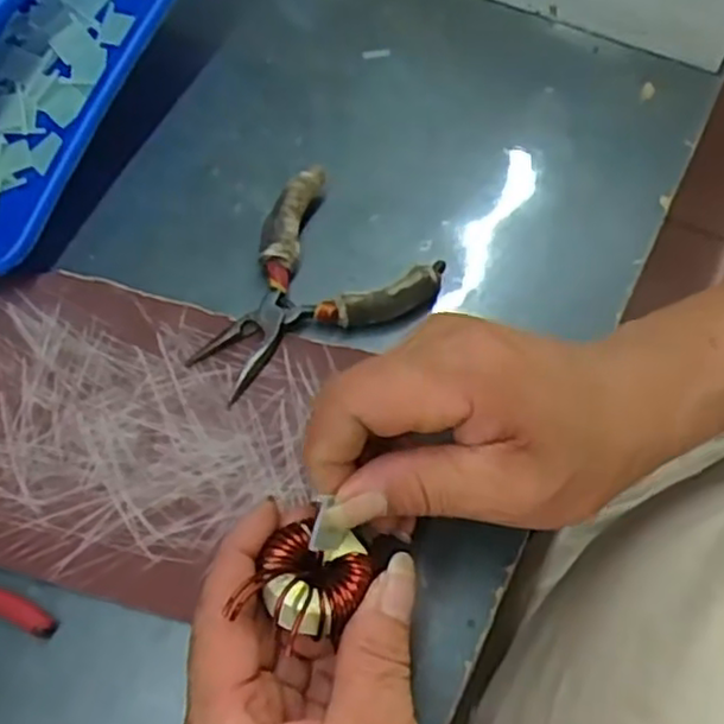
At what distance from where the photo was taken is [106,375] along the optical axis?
1.227 feet

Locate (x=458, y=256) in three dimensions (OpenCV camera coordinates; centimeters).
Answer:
(4.9, -5.3, 40.3)

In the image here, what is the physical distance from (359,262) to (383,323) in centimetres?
4.2

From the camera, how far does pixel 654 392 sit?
288 millimetres

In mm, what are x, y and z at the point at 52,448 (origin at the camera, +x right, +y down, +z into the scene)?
(-140, 39, 359)

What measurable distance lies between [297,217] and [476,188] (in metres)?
0.100

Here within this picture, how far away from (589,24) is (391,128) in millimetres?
140

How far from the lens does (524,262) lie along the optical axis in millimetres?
405

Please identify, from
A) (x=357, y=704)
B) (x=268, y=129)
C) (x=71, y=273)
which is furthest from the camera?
(x=268, y=129)

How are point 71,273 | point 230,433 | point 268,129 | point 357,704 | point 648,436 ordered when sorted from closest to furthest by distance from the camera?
point 357,704 < point 648,436 < point 230,433 < point 71,273 < point 268,129

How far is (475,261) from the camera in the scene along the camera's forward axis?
1.324 ft

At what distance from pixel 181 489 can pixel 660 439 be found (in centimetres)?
20.0

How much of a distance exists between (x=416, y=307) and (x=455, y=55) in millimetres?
181

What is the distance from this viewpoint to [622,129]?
438 millimetres

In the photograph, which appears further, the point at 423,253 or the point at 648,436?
the point at 423,253

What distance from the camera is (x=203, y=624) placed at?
258 millimetres

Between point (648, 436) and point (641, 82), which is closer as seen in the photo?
point (648, 436)

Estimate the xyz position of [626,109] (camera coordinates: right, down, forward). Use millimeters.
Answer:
(148, -141, 445)

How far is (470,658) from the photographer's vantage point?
31.8cm

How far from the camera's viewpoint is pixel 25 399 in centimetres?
36.9

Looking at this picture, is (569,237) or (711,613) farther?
(569,237)

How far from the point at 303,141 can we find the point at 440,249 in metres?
0.102

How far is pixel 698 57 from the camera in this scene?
1.484ft
